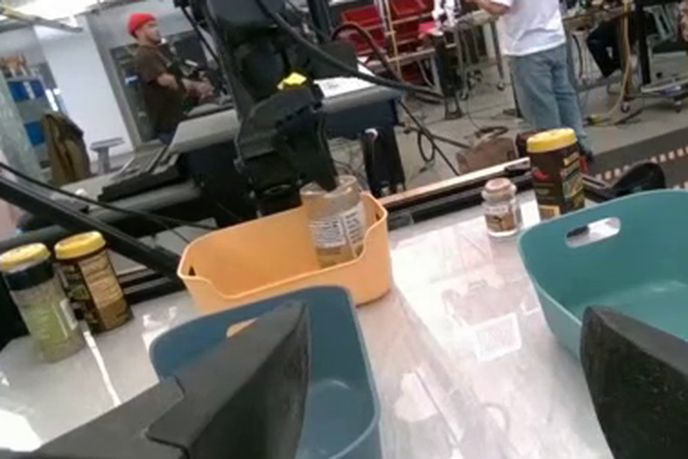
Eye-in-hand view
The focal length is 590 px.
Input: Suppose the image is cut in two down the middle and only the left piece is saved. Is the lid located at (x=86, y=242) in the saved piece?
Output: Yes.
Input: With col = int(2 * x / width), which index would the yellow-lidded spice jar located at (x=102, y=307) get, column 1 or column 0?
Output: Column 0.
